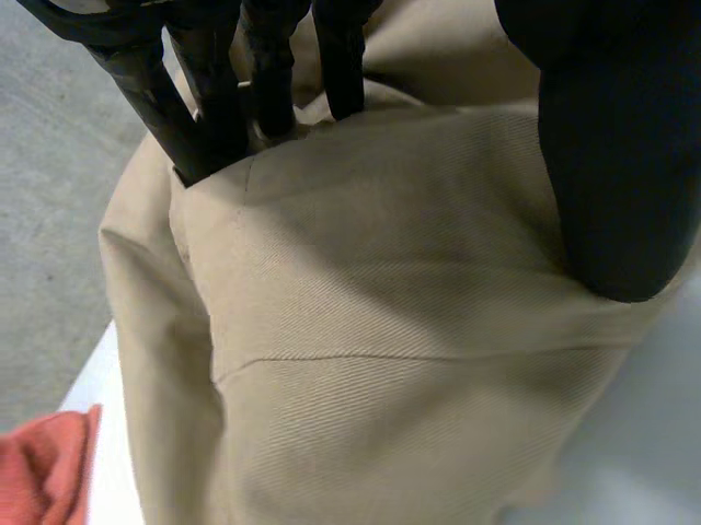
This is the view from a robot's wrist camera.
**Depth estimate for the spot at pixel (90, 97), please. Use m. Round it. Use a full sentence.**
From the lens, the spot at pixel (90, 97) is about 0.60 m away.

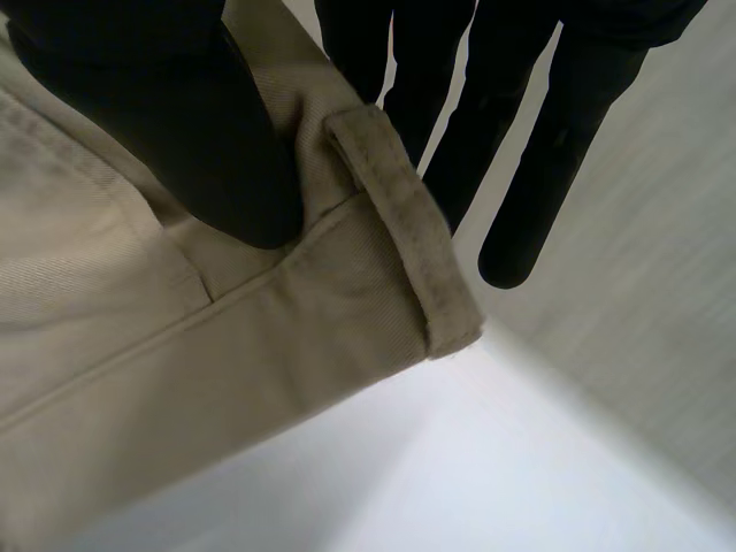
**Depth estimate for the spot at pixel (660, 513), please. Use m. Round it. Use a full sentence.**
From the lens, the spot at pixel (660, 513) is about 0.54 m away.

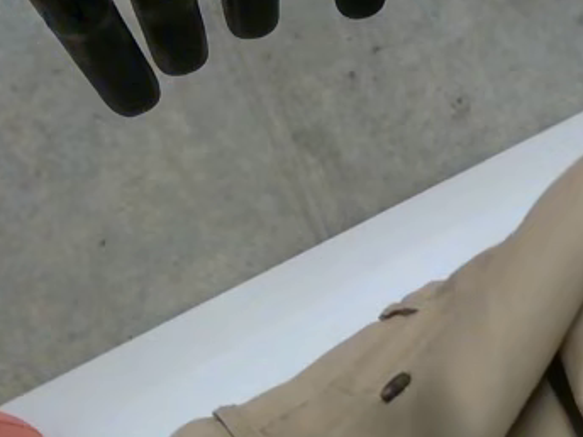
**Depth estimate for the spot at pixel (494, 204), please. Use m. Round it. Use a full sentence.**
From the lens, the spot at pixel (494, 204) is about 0.63 m away.

